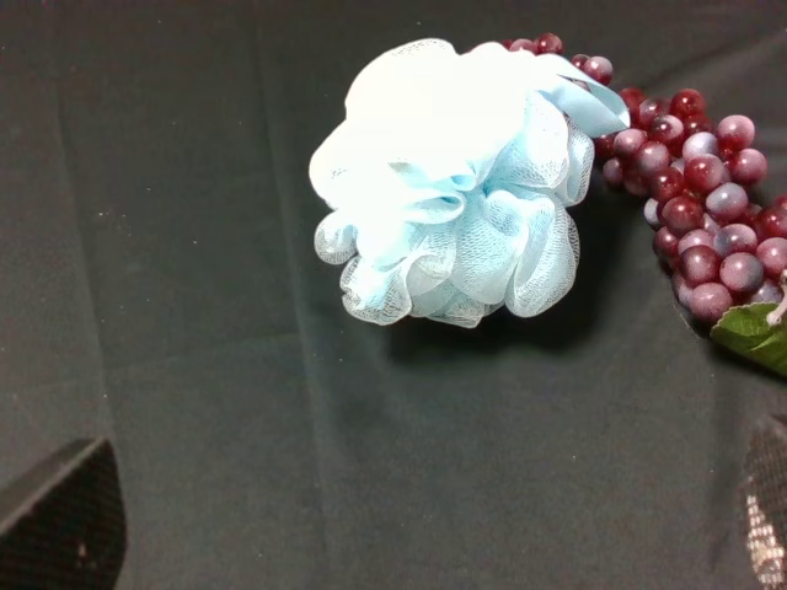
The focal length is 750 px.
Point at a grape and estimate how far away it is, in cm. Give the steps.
Location: (701, 184)
Edge pixels: (694, 157), (715, 188)
Size in pixels = sqrt((715 - 694)^2 + (188 - 157)^2) = 37 px
True size ≈ 1.8 cm
Depth = focal length * true size / size in pixels = 750 * 1.8 / 37 = 36.5 cm
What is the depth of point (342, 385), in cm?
37.7
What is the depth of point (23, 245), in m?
0.430
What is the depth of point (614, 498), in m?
0.344
